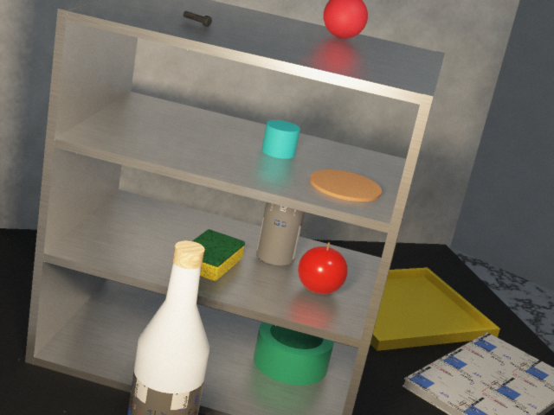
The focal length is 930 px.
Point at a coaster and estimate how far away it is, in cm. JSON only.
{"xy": [345, 185], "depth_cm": 112.5}
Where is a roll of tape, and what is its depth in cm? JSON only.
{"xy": [289, 359], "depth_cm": 125.6}
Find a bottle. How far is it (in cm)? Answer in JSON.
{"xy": [173, 345], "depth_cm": 94.8}
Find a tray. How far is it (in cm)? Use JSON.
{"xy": [425, 313], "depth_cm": 155.9}
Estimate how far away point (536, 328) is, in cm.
312.0
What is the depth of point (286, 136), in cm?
117.3
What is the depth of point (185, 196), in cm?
164.6
